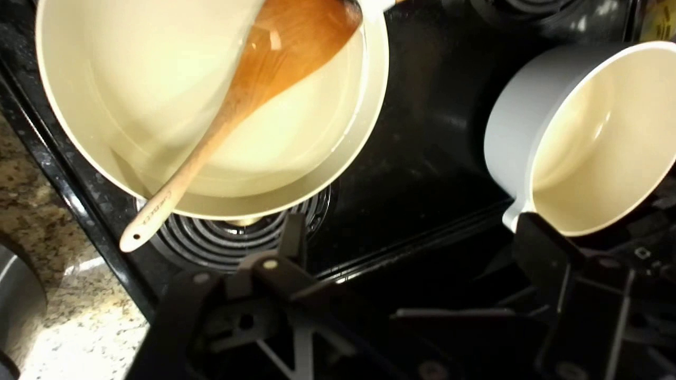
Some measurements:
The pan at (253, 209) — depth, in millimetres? 412 millimetres
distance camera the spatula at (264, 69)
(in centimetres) 35.9 centimetres
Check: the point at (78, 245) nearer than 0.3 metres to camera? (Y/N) N
